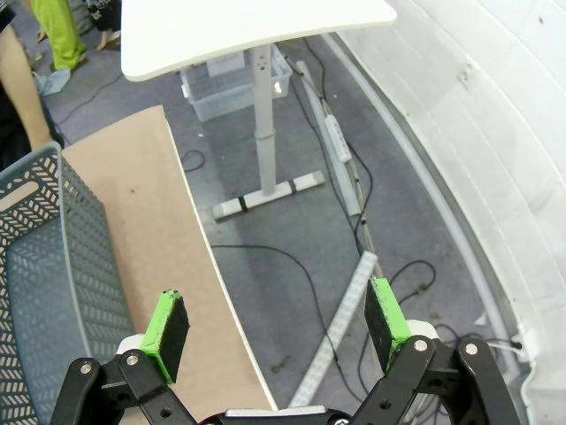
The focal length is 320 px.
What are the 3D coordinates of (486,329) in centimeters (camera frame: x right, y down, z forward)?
(88.2, 46.4, 113.9)

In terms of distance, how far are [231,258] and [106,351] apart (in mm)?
1055

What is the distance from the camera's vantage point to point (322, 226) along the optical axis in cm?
133.9

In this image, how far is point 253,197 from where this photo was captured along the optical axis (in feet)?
4.47

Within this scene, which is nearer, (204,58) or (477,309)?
(204,58)

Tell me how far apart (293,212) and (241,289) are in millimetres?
387

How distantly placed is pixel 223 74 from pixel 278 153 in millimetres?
619

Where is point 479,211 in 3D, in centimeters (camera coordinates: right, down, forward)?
(81.9, -4.5, 116.5)

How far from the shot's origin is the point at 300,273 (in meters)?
1.27

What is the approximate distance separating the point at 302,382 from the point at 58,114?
6.640ft

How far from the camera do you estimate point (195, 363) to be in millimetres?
322

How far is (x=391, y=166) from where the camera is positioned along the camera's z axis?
1445mm

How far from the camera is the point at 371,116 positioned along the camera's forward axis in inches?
61.30

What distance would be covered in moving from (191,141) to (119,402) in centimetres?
154.2

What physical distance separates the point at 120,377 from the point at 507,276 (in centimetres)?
140.8

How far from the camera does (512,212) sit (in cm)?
97.7

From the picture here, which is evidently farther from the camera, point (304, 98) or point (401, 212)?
point (304, 98)

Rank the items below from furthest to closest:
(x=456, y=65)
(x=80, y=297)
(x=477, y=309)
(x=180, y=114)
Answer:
(x=180, y=114), (x=477, y=309), (x=456, y=65), (x=80, y=297)

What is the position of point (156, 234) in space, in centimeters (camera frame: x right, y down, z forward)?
(-15.5, 1.5, 37.9)

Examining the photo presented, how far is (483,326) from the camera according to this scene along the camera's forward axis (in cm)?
114.9

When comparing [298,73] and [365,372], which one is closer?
[365,372]

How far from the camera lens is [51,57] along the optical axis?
1813 millimetres

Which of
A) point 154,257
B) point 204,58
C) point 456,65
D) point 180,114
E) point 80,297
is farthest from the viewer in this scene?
point 180,114
